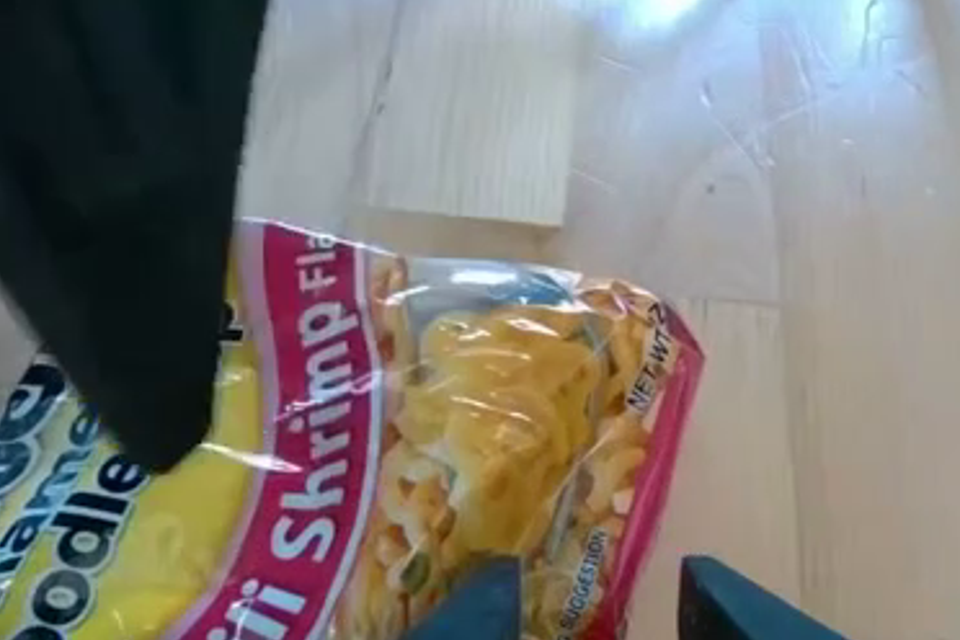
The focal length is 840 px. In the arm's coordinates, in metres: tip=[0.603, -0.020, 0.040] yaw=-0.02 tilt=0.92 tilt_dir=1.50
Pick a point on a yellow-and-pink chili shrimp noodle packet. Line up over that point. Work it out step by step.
Yellow-and-pink chili shrimp noodle packet: pixel (308, 527)
Spot straight below the gripper: (591, 600)
Offset right in the picture ≈ -0.036 m
Offset up in the picture ≈ 0.004 m
Picture right, in the arm's axes = (cos(yaw), sin(yaw)) = (cos(-0.02), sin(-0.02)) = (1.000, -0.020)
Picture up, in the arm's axes = (-sin(yaw), cos(yaw)) = (0.020, 1.000)
Move = offset right · picture right + offset up · picture up = -0.036 · (1.000, -0.020) + 0.004 · (0.020, 1.000) = (-0.036, 0.005) m
New position = tip + move = (0.603, -0.020) + (-0.036, 0.005) = (0.567, -0.015) m
Length of the move = √((-0.036)² + 0.005²) = 0.036 m
Lined up before the move (within 0.02 m)? 0.036 ≥ 0.02, so no
